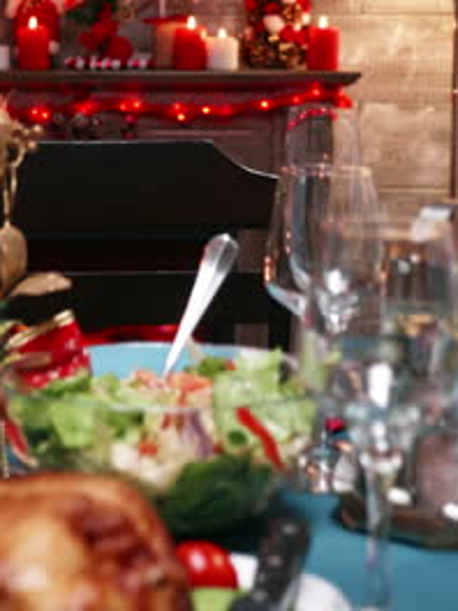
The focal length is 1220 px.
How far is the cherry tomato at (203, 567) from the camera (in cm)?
64.4
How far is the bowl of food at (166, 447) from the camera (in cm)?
75.2
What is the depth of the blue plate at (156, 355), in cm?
110.2
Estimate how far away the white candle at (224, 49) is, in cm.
437.5
